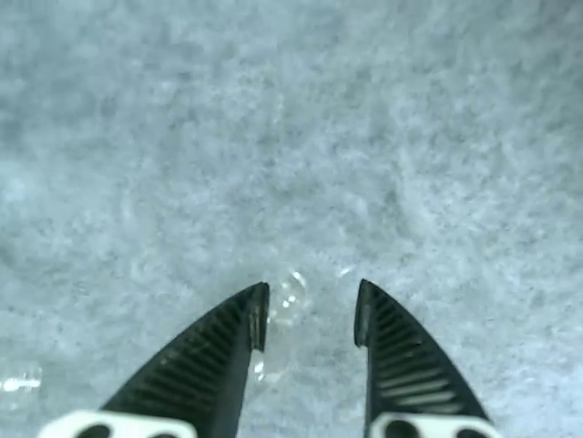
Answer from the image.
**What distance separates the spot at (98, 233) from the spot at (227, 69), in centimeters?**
About 7.2 cm

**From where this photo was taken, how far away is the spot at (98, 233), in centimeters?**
About 14.1 cm

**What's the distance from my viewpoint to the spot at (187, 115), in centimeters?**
About 12.2 cm

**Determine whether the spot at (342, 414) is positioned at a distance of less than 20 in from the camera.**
Yes

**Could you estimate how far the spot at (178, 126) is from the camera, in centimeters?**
About 12.4 cm

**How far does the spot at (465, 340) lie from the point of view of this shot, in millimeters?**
About 174 mm

